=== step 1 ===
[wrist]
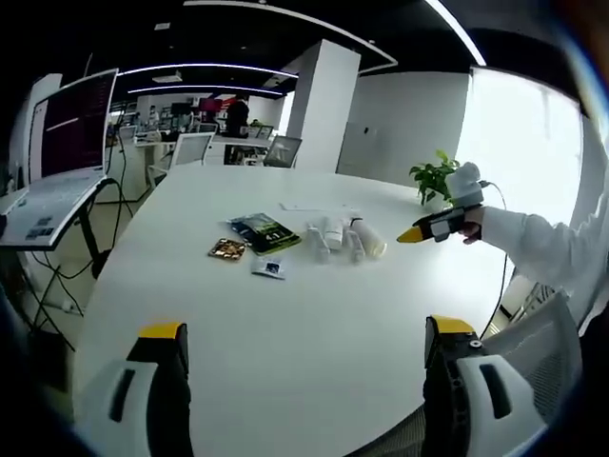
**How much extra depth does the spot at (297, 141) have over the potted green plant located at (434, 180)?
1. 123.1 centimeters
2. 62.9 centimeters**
1

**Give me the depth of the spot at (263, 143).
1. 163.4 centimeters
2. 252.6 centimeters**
2

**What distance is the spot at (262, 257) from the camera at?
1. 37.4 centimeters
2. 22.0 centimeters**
1

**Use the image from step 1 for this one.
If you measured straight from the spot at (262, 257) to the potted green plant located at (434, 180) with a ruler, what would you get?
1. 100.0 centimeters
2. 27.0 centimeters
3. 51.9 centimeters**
1

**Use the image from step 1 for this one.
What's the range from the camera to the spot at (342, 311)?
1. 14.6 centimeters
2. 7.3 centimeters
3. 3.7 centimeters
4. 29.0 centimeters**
4

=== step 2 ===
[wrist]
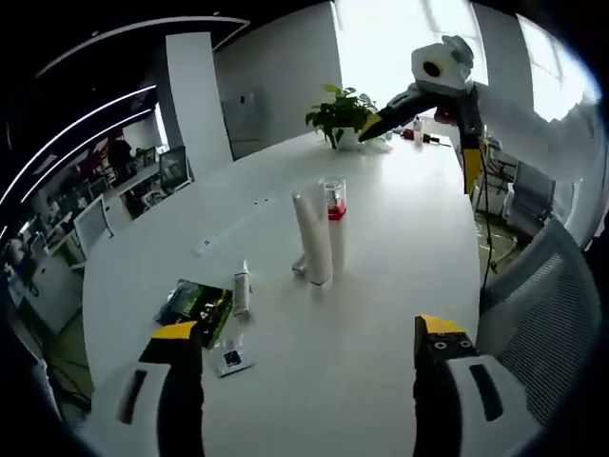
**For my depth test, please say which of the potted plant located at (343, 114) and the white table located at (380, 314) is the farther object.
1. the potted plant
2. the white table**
1

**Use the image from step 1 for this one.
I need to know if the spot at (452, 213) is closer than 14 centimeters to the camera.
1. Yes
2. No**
2

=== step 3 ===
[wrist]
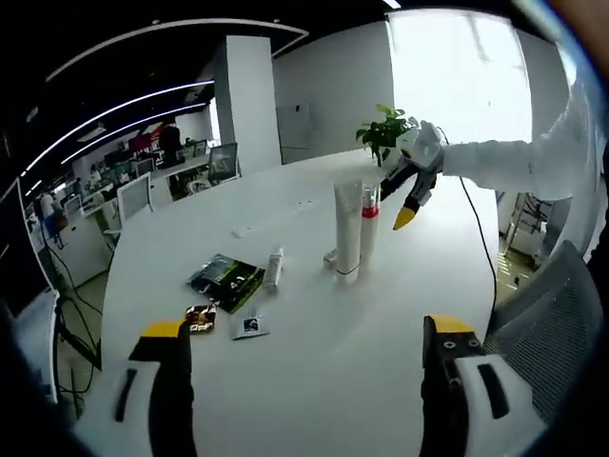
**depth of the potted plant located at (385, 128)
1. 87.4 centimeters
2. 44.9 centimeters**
1

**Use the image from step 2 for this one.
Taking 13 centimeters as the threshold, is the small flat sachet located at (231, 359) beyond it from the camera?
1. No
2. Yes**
2

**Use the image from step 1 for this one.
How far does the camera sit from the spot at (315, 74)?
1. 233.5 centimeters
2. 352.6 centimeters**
1

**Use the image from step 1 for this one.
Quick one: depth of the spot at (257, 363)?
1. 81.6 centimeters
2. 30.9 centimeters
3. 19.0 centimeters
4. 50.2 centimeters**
3

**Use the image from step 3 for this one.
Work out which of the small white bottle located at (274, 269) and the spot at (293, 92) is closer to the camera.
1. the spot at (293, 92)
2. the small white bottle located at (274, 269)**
2

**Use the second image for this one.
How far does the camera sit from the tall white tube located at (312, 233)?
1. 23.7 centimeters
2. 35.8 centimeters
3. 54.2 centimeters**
1

